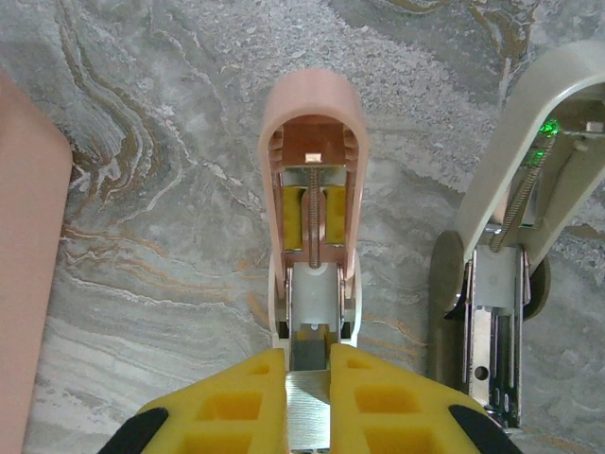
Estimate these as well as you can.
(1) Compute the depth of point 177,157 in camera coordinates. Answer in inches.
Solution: 5.6 inches
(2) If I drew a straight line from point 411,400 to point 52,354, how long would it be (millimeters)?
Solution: 124 millimeters
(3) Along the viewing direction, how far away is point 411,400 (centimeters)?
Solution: 6.9 centimeters
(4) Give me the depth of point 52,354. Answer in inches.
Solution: 5.0 inches
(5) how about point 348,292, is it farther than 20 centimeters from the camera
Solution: Nope
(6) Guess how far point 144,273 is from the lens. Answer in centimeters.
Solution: 13.3 centimeters
